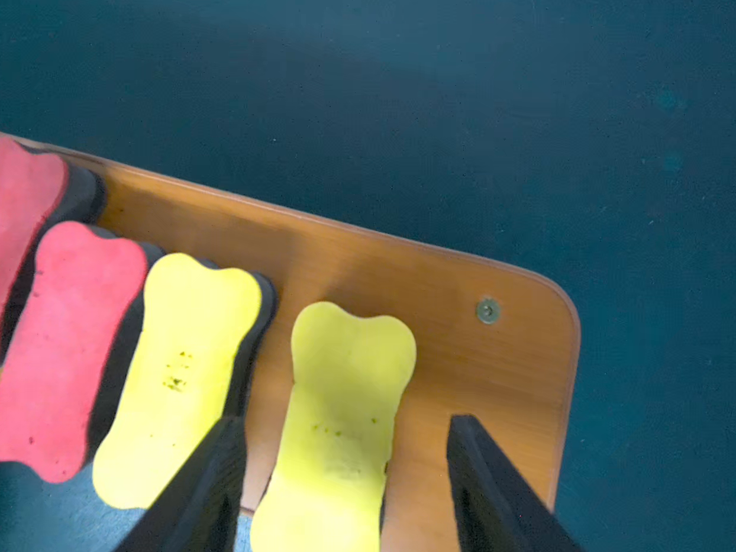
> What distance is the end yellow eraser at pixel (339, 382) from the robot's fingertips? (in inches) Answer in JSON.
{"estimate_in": 0.9}
